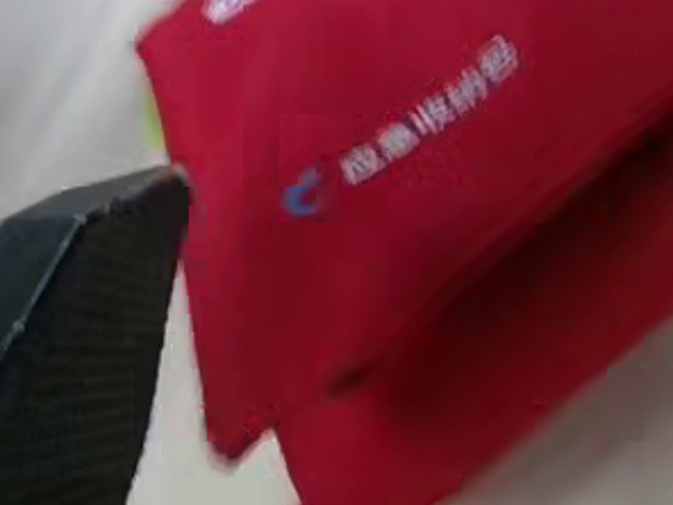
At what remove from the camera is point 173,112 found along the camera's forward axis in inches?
7.86

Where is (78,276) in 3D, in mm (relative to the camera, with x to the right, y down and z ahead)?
(-21, 2, 74)

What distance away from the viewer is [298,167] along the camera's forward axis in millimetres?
161

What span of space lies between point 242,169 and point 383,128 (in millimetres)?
31

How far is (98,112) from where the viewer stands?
0.32m

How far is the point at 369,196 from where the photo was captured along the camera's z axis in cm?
15.1

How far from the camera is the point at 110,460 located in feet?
0.26

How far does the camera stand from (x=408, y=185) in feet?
0.48

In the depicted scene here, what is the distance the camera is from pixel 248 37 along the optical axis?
0.19 m

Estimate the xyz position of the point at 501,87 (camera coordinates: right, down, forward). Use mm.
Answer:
(27, -27, 142)

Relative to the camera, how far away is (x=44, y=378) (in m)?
0.07

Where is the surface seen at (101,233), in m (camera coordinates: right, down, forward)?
(-0.020, -0.002, 0.078)

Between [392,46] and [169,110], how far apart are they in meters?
0.07

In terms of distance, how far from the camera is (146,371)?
0.09 meters
